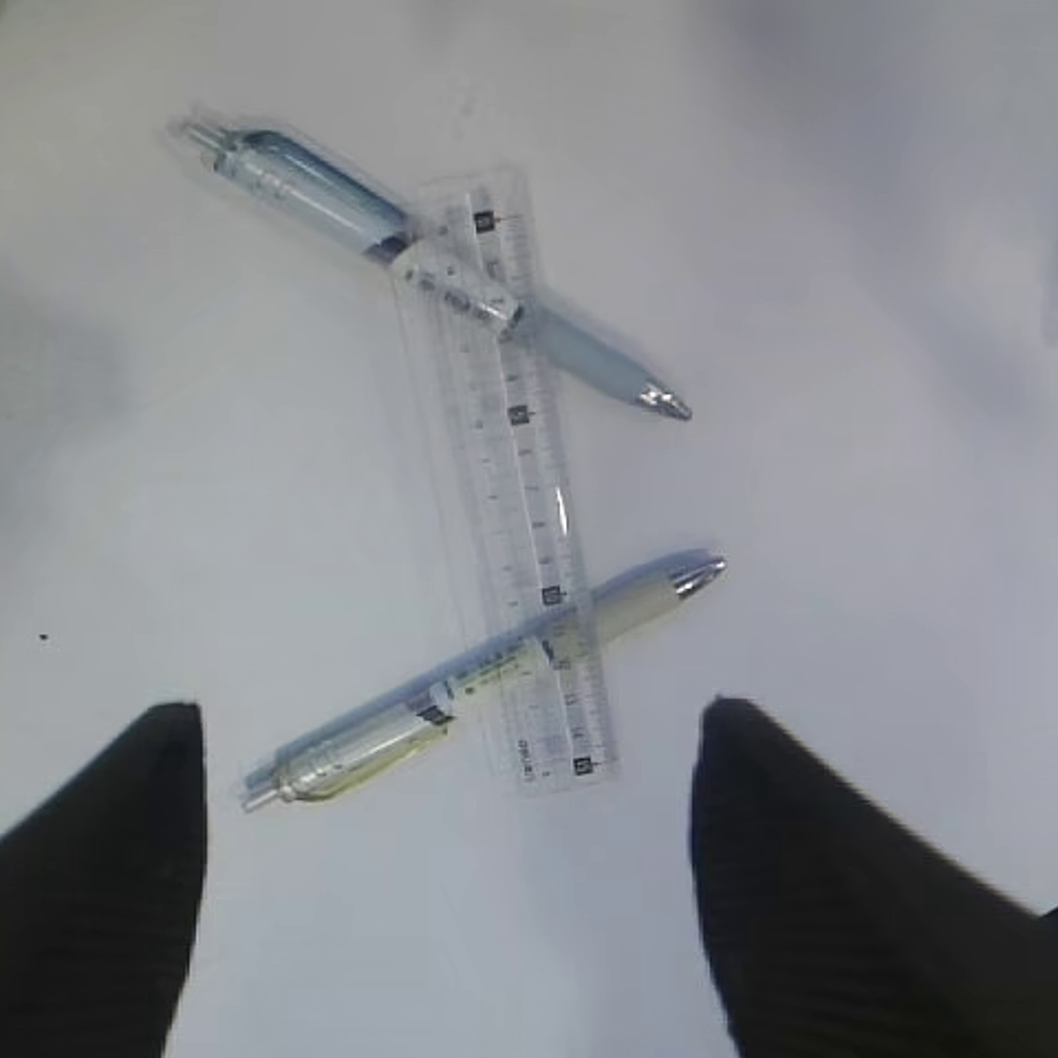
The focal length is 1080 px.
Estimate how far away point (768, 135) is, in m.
0.283
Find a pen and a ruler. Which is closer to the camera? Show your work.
Pen: pixel (261, 159), depth ≈ 27.1 cm
Ruler: pixel (549, 732), depth ≈ 30.6 cm
Comparison: 27.1 < 30.6
Closer: pen
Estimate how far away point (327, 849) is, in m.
0.310
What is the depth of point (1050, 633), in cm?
31.4
